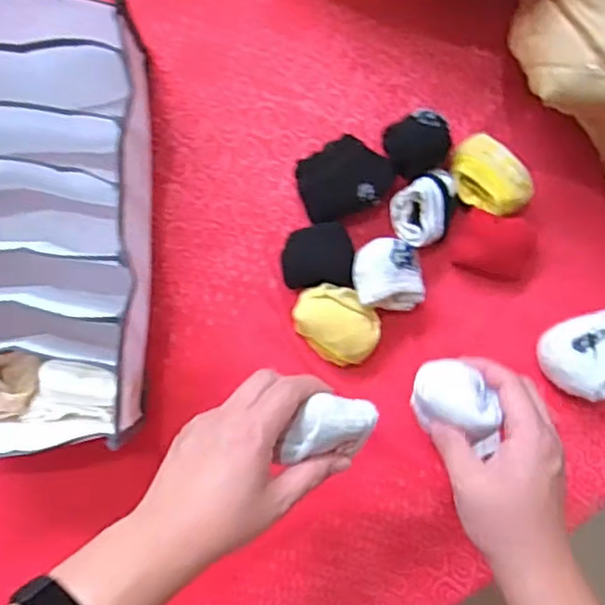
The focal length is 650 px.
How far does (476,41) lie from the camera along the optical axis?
64.2 centimetres

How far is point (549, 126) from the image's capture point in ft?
2.072

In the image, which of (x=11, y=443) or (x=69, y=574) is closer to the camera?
(x=69, y=574)

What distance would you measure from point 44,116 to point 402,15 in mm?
348

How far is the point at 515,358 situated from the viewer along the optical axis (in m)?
0.644

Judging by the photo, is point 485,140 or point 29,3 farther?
point 485,140

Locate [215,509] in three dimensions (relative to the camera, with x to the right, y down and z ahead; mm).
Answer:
(-54, 128, 399)

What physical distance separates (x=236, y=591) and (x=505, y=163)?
476 mm

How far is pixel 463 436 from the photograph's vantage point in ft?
1.507

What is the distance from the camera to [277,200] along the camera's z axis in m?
0.622

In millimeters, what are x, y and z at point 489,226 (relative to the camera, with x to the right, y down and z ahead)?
(175, -71, 609)

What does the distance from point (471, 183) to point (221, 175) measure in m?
0.238

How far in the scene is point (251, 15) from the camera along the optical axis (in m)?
0.624

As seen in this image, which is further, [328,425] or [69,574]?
[328,425]

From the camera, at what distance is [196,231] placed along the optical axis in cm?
61.7

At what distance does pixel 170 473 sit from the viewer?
0.420 meters

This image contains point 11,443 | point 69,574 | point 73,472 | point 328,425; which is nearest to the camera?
point 69,574

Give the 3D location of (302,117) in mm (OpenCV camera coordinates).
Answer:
(0, -179, 632)

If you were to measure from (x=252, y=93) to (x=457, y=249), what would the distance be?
246 mm

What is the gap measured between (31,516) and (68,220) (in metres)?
0.285

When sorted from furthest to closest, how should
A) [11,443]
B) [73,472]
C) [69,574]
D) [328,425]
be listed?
[73,472] → [11,443] → [328,425] → [69,574]

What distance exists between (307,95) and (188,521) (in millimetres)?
418

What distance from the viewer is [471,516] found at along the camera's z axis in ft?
1.402
